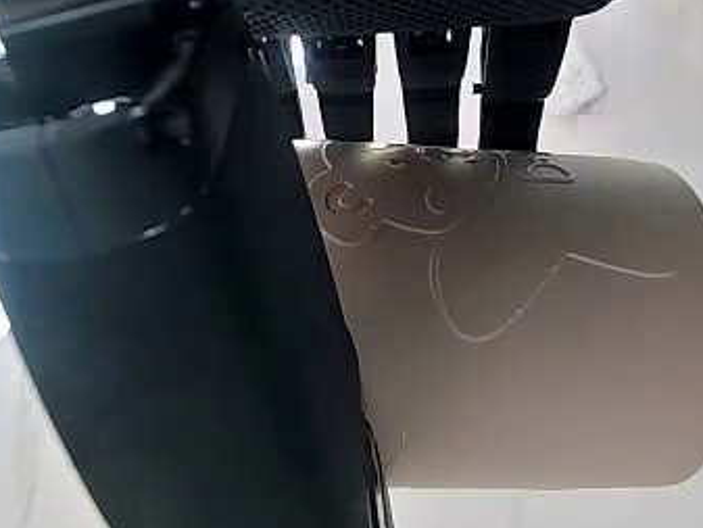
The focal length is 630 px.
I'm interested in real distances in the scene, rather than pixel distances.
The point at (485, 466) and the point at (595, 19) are 28.8 inches apart.
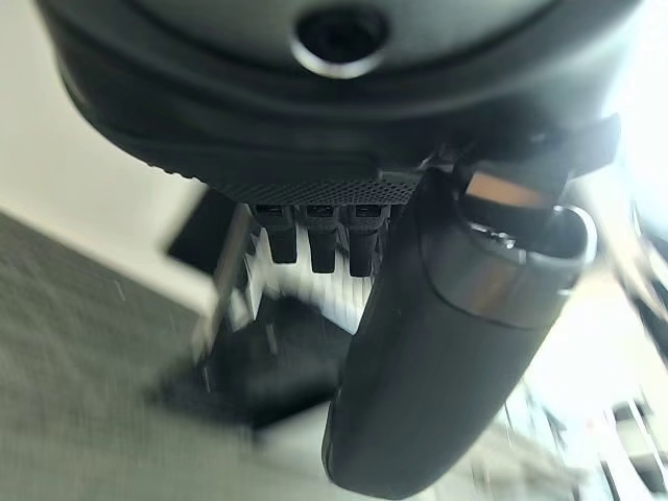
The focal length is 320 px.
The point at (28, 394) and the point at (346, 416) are 25.9 inches apart.
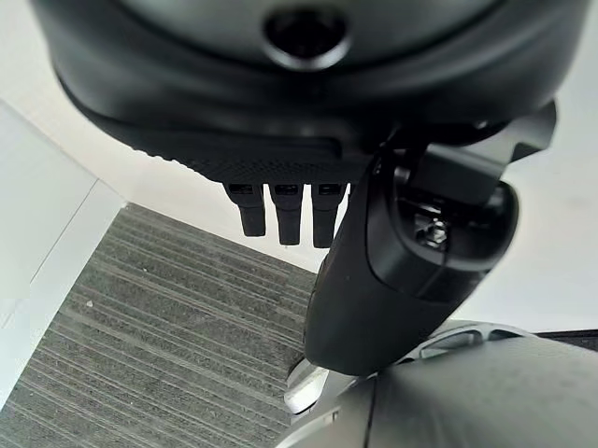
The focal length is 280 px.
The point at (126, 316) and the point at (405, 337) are 24.3 inches apart.
